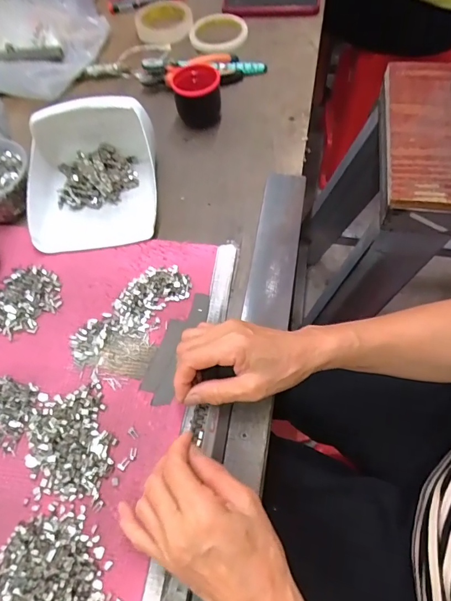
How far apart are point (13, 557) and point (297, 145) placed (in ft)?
1.77

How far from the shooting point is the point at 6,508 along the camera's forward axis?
1.142 ft

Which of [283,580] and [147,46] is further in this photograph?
[147,46]

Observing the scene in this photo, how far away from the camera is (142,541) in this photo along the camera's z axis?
0.30 meters

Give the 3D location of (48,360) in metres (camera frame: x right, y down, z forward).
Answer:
(-0.179, 0.061, 0.410)

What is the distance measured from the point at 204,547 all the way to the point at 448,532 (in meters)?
0.26

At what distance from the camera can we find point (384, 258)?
0.63 m

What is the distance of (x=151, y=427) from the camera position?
372 mm

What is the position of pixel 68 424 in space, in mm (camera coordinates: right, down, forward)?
(-143, 113, 368)

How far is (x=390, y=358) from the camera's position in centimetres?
37.0

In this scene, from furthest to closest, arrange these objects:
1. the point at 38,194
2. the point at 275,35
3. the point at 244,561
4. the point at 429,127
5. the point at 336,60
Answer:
the point at 336,60 → the point at 275,35 → the point at 429,127 → the point at 38,194 → the point at 244,561

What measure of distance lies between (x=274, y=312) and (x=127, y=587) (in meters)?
0.27

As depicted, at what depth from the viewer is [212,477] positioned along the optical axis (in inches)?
12.02

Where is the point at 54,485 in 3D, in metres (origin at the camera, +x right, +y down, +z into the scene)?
(-0.147, 0.160, 0.349)

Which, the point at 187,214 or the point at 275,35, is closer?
the point at 187,214

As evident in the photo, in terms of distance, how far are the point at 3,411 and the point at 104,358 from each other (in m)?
0.10

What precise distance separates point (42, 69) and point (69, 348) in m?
0.44

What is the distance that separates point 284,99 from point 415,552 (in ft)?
1.89

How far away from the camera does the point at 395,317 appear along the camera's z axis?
1.288 feet

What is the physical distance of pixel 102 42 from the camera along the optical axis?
670 millimetres

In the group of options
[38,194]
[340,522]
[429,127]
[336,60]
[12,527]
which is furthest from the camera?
[336,60]

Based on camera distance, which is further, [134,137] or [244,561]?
[134,137]

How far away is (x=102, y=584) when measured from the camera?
0.32m
